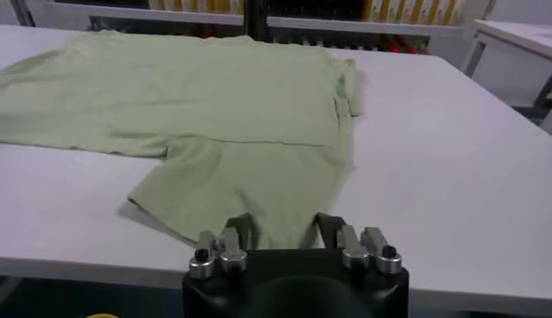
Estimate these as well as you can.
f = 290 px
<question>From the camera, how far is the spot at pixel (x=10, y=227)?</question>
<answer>19.2 cm.</answer>
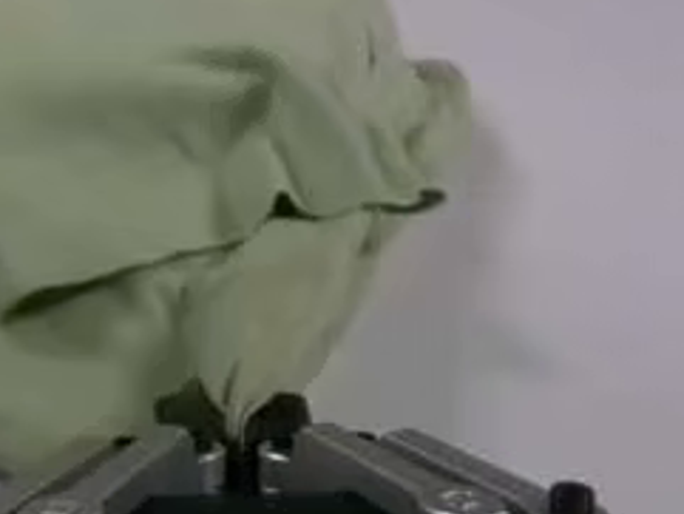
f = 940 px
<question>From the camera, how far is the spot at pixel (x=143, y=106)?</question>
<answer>28.9 cm.</answer>
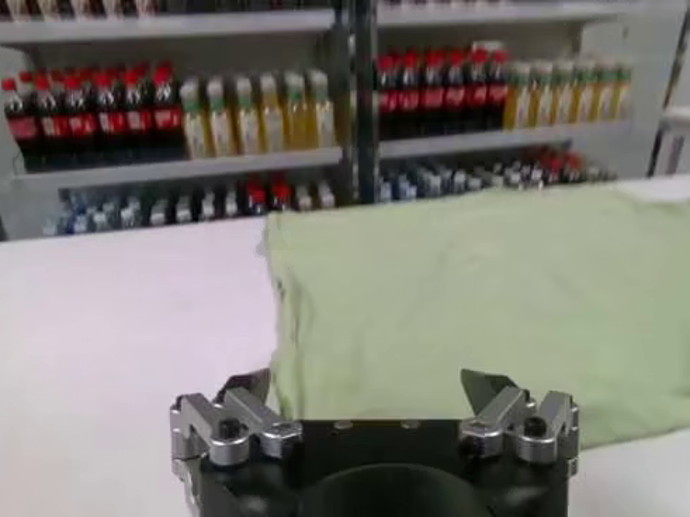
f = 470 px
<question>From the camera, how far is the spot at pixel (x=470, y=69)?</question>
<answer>137.0 cm.</answer>
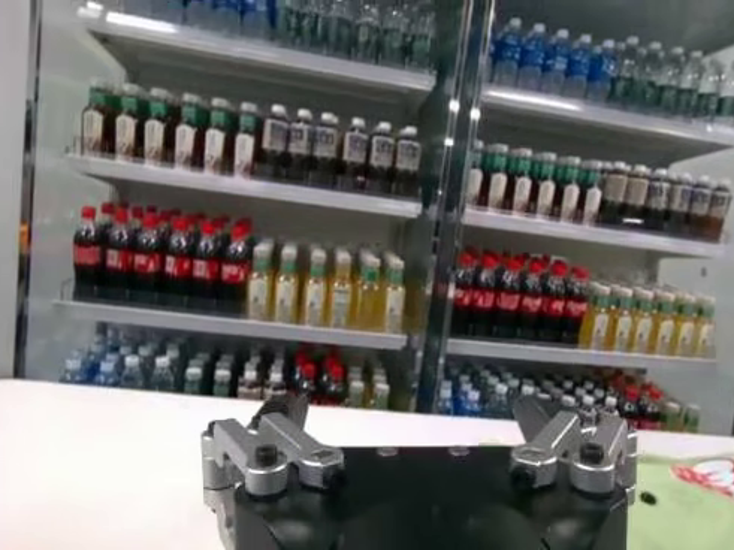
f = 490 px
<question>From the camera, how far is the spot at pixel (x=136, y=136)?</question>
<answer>125.2 cm.</answer>
